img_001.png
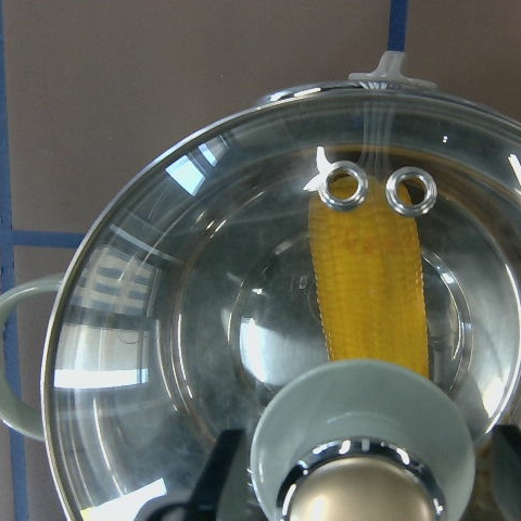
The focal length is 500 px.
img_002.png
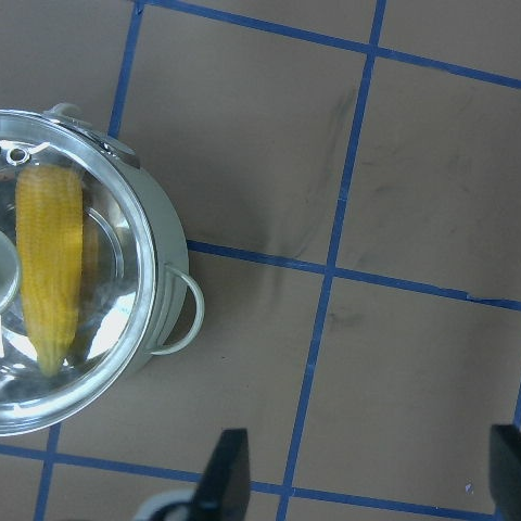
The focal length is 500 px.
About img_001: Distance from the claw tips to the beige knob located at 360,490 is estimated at 3.2 centimeters.
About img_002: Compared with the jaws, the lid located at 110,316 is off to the left.
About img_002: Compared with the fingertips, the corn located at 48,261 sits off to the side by 24.7 centimeters left.
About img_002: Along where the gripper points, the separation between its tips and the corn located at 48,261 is 26.2 centimeters.
